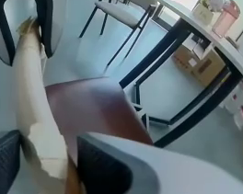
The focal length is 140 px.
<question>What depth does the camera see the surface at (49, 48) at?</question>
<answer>Depth: 138 mm.</answer>
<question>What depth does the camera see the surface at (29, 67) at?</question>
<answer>Depth: 103 mm.</answer>
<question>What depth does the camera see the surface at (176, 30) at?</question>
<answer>Depth: 687 mm.</answer>
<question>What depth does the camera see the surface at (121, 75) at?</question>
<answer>Depth: 1446 mm.</answer>
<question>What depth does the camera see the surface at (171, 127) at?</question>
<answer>Depth: 1428 mm.</answer>
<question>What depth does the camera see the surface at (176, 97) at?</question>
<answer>Depth: 1794 mm.</answer>
